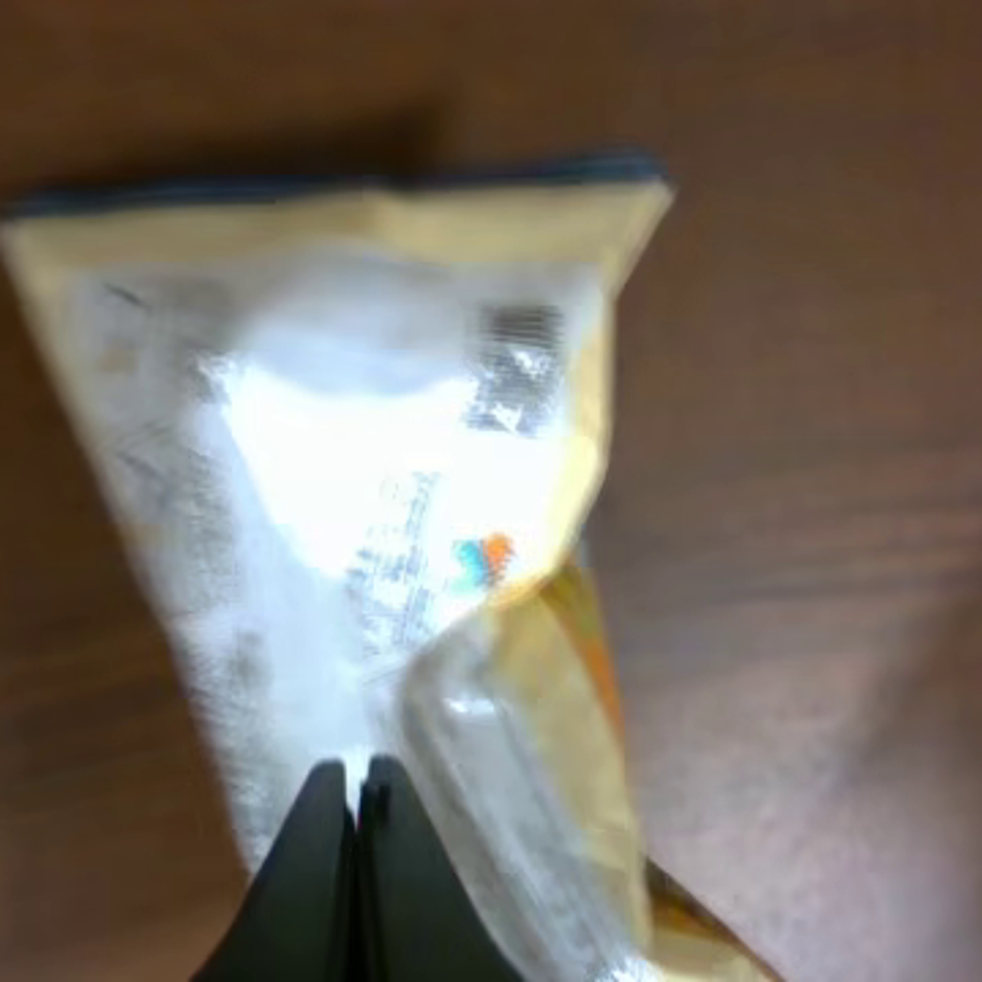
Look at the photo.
Operator: distance from fingertips to the packet located at x=323, y=342?
Robot: About 0.087 m
